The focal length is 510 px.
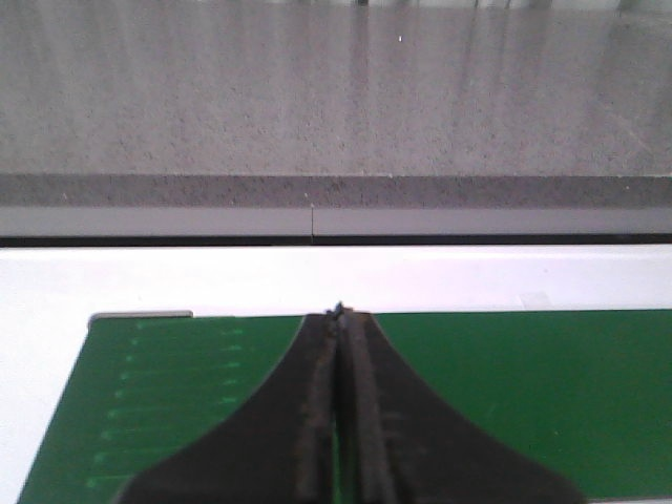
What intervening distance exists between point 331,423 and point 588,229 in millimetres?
592

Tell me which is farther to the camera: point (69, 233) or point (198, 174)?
point (69, 233)

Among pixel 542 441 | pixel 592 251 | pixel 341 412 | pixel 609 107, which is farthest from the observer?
pixel 609 107

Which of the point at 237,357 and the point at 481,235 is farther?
the point at 481,235

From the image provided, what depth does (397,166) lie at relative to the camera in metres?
0.54

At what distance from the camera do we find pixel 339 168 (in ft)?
1.75

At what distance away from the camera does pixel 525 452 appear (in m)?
0.32

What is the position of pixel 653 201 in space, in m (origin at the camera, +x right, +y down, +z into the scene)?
(0.340, -0.030, 0.557)

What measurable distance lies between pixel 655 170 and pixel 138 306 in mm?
547

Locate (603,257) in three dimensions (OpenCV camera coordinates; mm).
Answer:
(297, 33, 579)

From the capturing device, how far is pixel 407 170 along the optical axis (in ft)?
1.75

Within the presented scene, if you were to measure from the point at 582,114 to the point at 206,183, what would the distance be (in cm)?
46.8

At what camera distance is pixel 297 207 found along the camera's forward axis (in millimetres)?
547

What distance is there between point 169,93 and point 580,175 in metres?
0.50

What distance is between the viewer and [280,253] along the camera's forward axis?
0.57 meters

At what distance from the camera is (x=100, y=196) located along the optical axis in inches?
20.78

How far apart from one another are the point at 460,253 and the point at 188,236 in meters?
0.31

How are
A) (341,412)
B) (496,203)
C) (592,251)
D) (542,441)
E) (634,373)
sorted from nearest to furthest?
(341,412) < (542,441) < (634,373) < (496,203) < (592,251)

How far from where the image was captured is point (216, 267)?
21.70 inches

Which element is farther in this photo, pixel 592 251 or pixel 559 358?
pixel 592 251

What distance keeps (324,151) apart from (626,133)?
35.8 centimetres

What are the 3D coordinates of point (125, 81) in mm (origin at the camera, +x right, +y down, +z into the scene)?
(-282, -196, 690)

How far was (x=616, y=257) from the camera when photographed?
579 mm
